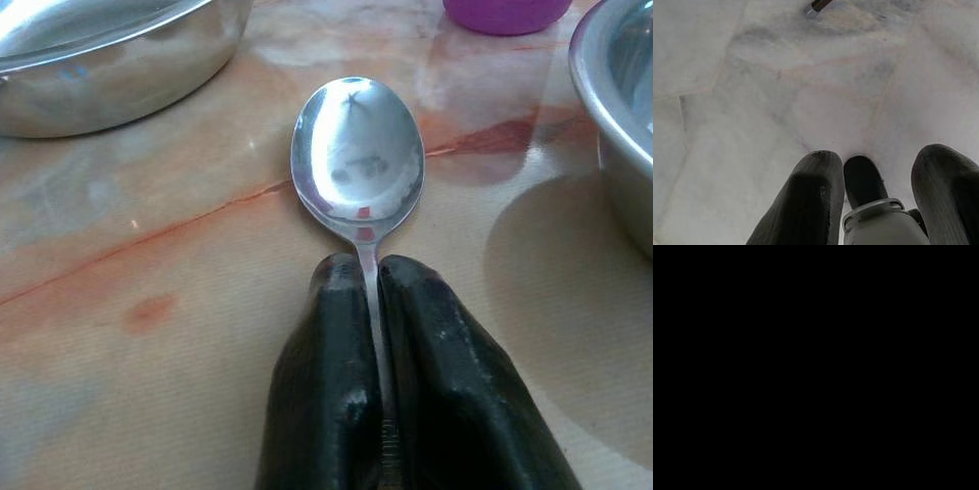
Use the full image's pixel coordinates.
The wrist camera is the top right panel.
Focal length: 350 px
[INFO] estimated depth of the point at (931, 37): 674mm
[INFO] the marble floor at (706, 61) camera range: 726mm
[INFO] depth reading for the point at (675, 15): 743mm
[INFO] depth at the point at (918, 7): 682mm
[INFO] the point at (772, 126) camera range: 697mm
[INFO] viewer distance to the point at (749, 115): 705mm
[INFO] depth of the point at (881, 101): 674mm
